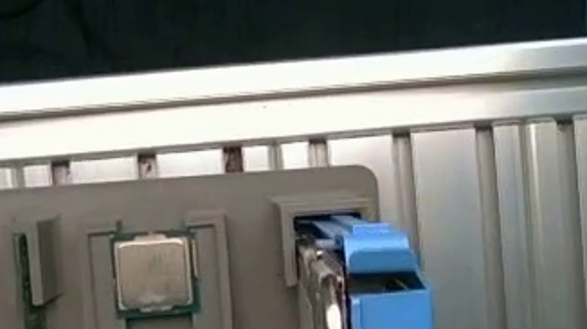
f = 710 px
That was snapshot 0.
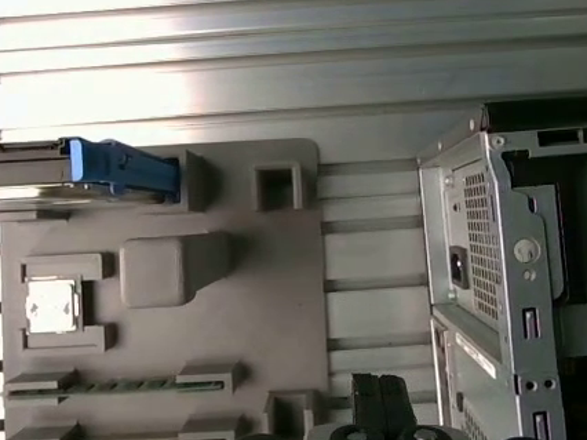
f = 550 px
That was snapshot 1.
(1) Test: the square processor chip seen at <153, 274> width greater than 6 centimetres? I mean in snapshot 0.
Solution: no
